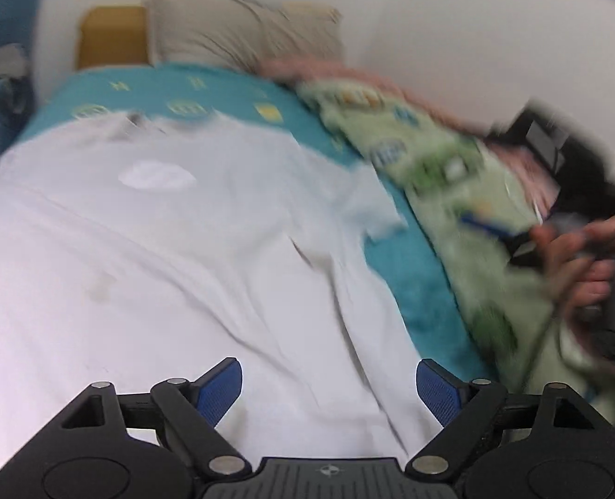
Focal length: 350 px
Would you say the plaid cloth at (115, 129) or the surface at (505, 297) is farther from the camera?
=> No plaid cloth in view.
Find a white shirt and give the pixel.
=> (164, 255)
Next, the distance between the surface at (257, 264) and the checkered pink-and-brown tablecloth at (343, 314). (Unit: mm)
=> No checkered pink-and-brown tablecloth visible.
